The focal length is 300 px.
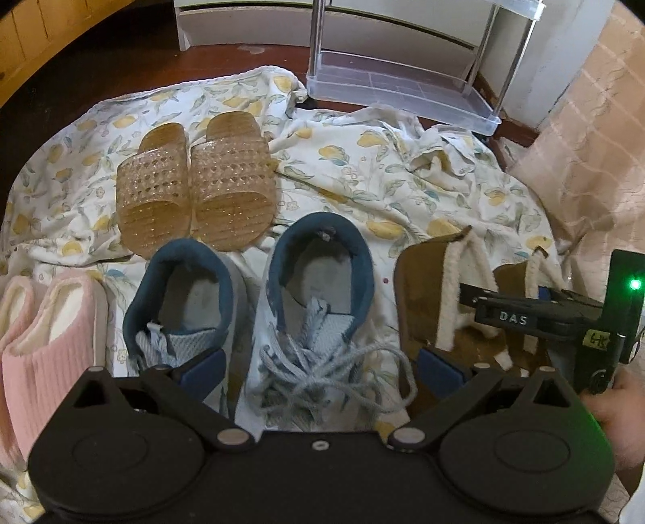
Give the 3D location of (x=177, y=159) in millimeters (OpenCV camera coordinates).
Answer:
(-163, -131, 297)

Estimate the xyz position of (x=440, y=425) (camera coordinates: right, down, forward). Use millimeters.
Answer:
(27, 35, 61)

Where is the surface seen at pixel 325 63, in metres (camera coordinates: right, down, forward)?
(0.005, -0.416, 0.492)

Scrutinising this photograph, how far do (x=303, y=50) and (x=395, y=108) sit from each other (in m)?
0.33

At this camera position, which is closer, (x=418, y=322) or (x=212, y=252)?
(x=212, y=252)

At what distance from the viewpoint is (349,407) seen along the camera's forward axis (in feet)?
0.73

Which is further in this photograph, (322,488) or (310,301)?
(310,301)

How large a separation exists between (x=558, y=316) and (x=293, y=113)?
1.416 feet

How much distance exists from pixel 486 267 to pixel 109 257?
15.79 inches

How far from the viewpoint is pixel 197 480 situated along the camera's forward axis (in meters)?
0.04

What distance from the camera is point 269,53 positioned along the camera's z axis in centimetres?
54.3

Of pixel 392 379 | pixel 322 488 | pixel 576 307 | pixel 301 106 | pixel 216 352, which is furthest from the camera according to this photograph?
pixel 301 106

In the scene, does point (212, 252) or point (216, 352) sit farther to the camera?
point (212, 252)

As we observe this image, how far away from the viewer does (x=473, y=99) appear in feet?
1.56

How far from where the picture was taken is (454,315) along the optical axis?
252 millimetres

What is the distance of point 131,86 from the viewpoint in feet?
1.49

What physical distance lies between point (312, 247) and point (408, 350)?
0.14 m

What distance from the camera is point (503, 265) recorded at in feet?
1.09

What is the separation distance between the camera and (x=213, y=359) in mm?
118

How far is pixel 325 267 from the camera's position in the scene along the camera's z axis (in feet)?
0.92

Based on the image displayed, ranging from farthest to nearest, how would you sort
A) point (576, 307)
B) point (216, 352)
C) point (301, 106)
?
1. point (301, 106)
2. point (576, 307)
3. point (216, 352)

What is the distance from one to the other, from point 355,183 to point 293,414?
30.2cm

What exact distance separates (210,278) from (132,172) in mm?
167
